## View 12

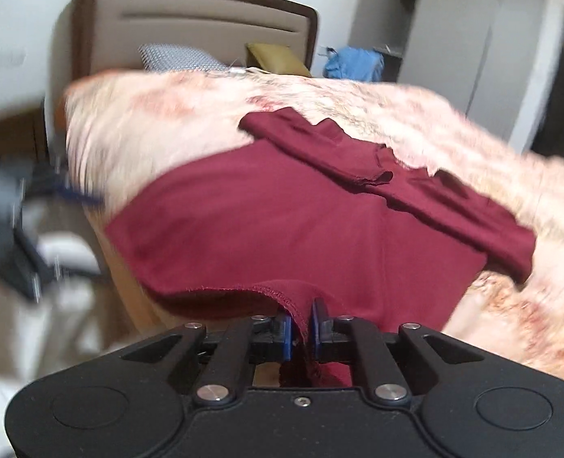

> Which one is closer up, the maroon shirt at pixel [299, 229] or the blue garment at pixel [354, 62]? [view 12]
The maroon shirt.
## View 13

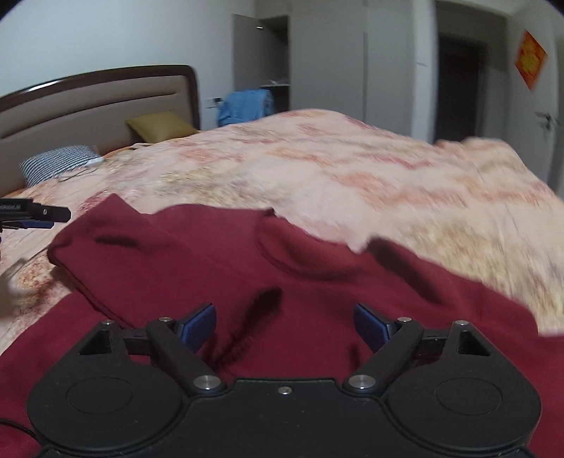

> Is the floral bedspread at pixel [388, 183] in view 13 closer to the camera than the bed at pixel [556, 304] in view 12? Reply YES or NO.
NO.
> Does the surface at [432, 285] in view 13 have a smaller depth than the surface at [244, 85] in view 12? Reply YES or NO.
YES.
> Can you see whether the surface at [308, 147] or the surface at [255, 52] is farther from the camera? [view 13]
The surface at [255, 52].
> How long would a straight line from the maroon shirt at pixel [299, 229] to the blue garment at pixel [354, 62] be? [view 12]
2.84 m.
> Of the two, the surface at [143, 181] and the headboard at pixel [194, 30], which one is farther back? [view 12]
The headboard at pixel [194, 30].
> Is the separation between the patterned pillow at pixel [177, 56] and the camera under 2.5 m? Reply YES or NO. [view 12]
YES.
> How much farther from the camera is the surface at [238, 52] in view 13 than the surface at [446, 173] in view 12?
1.81 m.
